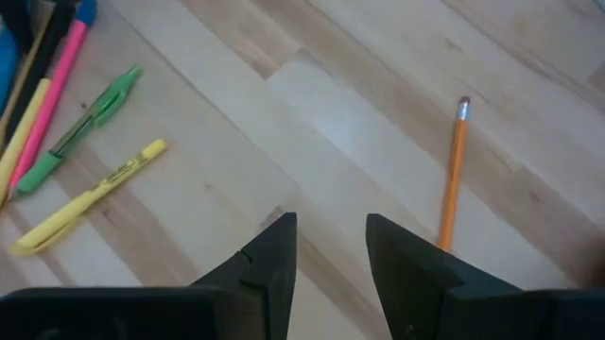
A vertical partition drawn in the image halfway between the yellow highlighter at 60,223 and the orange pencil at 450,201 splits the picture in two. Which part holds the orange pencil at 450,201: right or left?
Right

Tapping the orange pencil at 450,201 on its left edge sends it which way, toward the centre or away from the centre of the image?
Away from the centre

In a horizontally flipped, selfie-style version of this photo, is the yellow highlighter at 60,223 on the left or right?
Right

